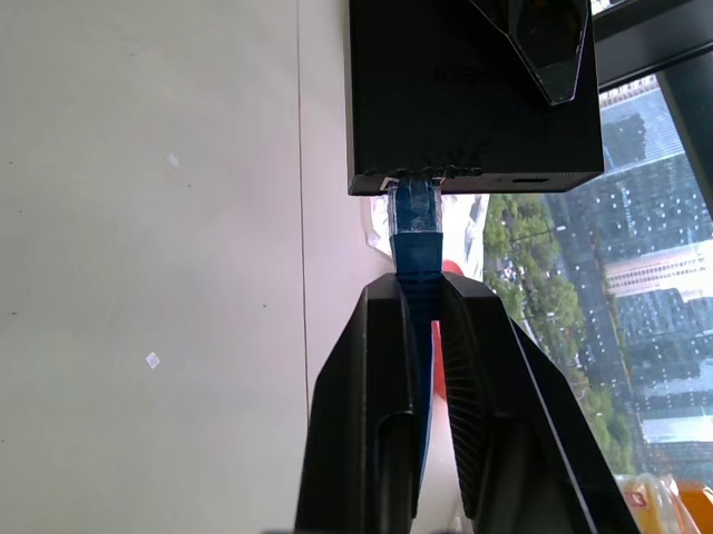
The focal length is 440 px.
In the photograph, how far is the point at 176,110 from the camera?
0.236 metres

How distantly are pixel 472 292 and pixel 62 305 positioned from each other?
14.6 centimetres

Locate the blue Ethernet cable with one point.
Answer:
[414,238]

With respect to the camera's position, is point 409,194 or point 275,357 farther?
point 275,357

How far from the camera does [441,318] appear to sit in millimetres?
93

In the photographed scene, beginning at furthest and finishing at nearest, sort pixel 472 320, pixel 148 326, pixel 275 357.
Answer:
pixel 275 357 > pixel 148 326 > pixel 472 320

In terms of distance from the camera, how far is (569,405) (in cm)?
6.4

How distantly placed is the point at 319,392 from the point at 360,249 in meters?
0.321

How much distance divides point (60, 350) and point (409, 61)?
14.7 cm

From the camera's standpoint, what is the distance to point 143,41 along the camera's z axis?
22.7cm

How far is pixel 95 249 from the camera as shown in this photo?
6.94 inches

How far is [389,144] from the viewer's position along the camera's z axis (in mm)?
91

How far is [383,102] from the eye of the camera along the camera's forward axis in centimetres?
9.1

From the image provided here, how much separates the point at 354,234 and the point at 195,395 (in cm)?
21.1

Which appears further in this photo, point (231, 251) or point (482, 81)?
point (231, 251)

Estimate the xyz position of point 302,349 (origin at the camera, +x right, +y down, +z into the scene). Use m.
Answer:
(-0.030, 0.051, 0.280)

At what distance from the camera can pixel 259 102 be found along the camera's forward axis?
12.05 inches

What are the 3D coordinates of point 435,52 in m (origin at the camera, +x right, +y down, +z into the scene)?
(0.017, -0.044, 0.092)
